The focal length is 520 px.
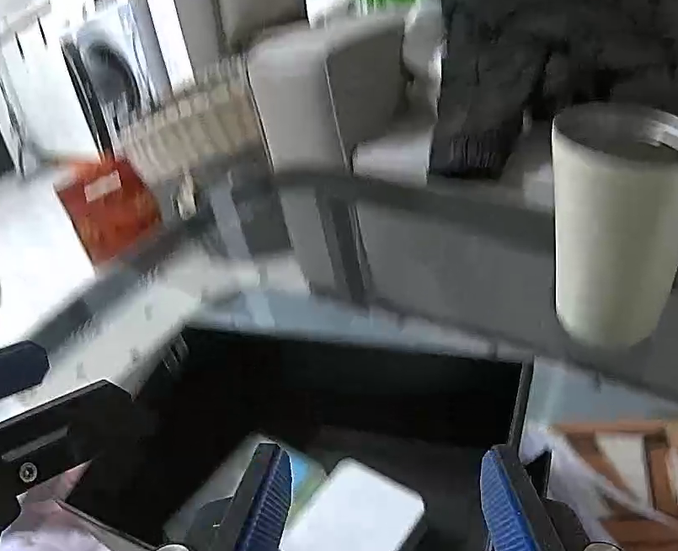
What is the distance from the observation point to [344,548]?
0.190 metres

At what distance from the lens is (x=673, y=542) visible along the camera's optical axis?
0.577 feet

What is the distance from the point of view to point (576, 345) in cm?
29.2

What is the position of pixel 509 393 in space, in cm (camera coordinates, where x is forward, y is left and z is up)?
(20.5, -7.2, -4.9)

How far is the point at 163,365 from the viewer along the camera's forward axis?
0.807 feet

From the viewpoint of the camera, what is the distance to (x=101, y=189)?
1343 mm

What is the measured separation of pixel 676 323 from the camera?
28.6 centimetres

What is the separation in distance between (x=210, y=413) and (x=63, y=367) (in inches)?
7.74

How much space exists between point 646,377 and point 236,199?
461 mm

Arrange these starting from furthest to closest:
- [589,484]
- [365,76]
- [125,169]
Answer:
[125,169] → [365,76] → [589,484]

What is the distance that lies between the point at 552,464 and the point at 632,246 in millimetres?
117

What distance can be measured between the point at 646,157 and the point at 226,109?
94.7 centimetres

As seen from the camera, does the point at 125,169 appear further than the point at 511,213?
Yes

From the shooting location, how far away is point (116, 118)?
1464 millimetres

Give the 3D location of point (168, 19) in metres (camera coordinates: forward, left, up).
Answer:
(1.250, 0.480, 0.712)

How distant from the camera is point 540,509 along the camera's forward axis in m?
0.081

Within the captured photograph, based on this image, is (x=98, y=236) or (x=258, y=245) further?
(x=98, y=236)

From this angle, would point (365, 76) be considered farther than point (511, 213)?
Yes

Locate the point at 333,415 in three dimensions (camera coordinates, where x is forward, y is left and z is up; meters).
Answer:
(0.261, 0.004, -0.072)

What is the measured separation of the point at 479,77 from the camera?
0.728 meters

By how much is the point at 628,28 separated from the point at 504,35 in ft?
0.691

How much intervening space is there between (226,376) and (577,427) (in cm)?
19.1

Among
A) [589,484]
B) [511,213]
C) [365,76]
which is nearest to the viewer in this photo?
[589,484]
